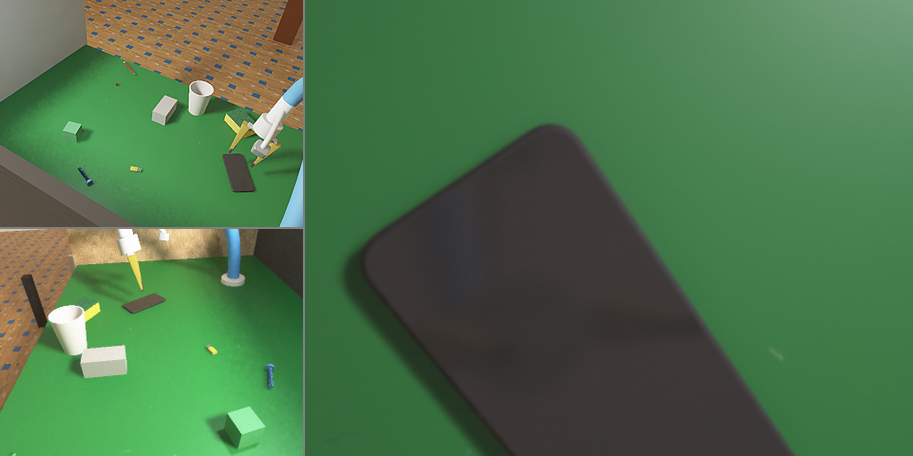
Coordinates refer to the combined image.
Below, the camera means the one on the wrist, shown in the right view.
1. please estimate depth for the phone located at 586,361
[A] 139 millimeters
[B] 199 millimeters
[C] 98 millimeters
B
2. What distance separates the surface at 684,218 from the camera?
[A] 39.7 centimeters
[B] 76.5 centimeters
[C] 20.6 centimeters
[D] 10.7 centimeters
C
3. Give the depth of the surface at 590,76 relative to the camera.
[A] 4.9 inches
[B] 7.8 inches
B
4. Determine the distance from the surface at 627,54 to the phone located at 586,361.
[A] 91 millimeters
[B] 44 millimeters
A
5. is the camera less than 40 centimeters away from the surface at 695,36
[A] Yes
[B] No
A
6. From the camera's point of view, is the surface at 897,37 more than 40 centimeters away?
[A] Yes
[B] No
B
